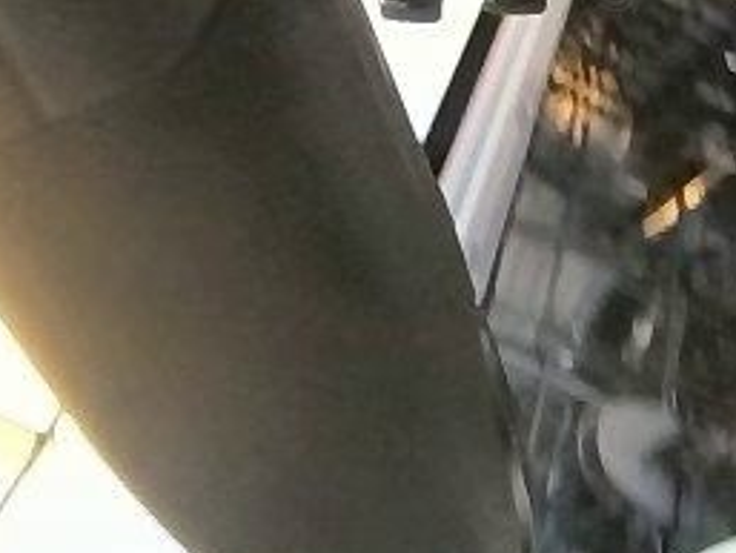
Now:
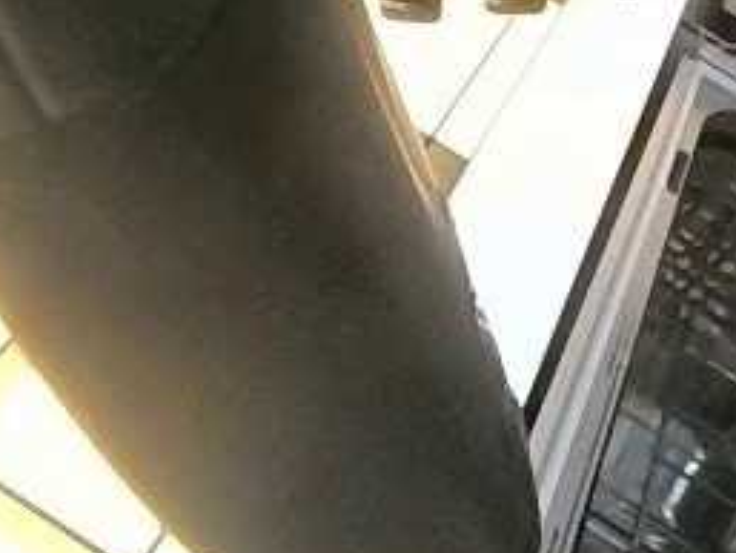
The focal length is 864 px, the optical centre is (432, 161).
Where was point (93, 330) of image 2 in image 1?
on the gripper
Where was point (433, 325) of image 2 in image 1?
on the gripper
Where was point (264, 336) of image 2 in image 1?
on the gripper
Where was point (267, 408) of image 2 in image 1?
on the gripper
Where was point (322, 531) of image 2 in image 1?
on the gripper
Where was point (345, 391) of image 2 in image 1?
on the gripper
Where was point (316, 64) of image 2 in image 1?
on the gripper
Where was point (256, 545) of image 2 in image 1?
on the gripper
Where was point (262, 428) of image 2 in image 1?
on the gripper
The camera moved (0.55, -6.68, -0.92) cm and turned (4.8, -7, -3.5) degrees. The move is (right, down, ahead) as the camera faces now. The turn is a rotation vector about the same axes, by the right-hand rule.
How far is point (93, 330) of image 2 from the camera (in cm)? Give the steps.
Match in image 1: it moves with the camera, so can't triangulate
Estimated depth ≈ 6.4 cm
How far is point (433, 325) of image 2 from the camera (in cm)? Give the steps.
Match in image 1: it moves with the camera, so can't triangulate
Estimated depth ≈ 7.4 cm
